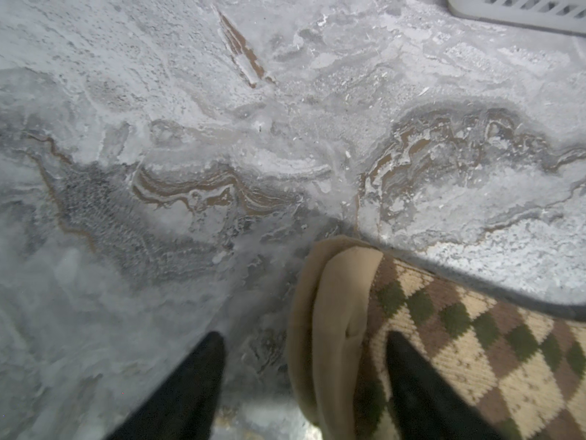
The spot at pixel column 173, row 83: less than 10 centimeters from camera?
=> nope
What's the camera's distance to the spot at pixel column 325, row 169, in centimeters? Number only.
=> 13.3
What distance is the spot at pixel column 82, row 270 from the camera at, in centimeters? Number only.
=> 12.6
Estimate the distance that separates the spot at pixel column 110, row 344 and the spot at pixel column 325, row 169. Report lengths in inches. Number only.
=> 5.1
